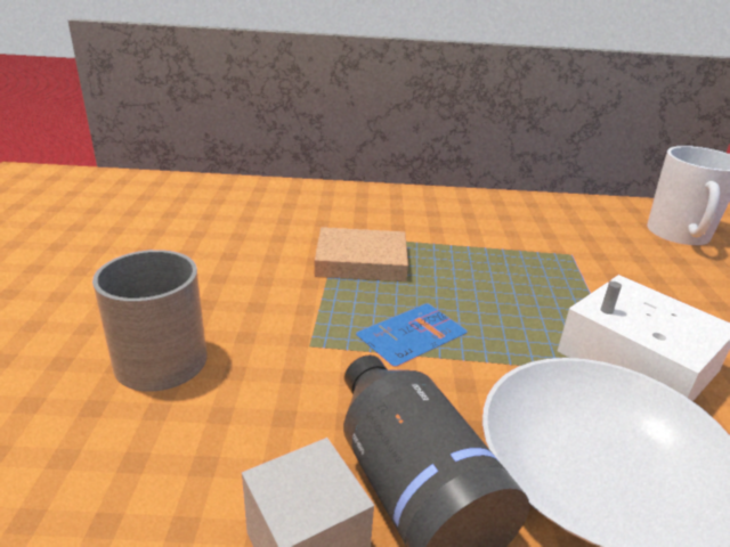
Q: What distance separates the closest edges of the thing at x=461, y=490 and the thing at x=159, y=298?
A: 11.9 centimetres.
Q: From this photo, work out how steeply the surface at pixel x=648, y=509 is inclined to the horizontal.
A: 0°.
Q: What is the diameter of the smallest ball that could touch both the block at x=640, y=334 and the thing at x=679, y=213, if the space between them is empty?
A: 18.8 centimetres.
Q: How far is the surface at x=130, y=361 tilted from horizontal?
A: 90°.
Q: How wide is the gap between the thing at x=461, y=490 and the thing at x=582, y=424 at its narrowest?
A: 0.6 centimetres.
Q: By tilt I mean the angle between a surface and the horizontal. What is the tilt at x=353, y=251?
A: 0°.
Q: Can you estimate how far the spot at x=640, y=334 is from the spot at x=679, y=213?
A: 29.8 centimetres.
